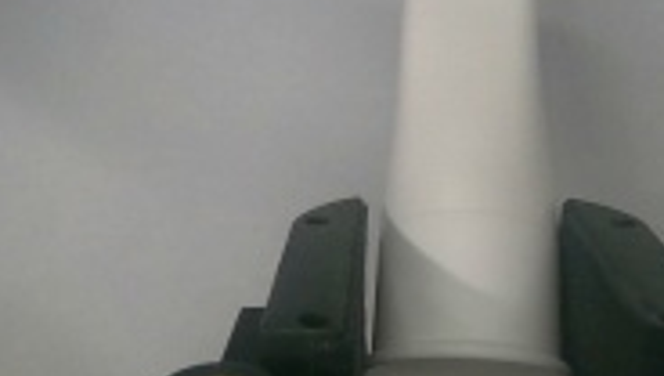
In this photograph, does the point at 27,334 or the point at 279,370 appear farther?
the point at 27,334

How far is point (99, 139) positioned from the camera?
0.187 m

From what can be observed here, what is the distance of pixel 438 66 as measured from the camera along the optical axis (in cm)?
8.9

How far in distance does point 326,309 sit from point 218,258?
0.094 m

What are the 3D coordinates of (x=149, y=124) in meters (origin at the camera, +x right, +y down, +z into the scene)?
(-0.041, -0.014, 0.183)

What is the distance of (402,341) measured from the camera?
8.6cm

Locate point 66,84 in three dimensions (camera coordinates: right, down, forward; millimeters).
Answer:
(-63, -25, 193)

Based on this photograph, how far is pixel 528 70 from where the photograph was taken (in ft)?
0.288

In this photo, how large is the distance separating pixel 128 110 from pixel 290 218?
50 millimetres

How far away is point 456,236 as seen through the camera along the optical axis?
8.3 centimetres

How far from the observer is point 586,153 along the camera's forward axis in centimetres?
14.7

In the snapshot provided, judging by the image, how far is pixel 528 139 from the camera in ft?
0.279

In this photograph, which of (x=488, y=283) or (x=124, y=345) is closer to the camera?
(x=488, y=283)

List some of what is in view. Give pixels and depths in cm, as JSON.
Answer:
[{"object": "white tube", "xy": [467, 146], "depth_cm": 8.5}]

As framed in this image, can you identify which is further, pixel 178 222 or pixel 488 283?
pixel 178 222

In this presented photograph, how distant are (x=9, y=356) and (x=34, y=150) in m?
0.048

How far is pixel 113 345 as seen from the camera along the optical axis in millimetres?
173

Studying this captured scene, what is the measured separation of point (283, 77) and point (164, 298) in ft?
0.178
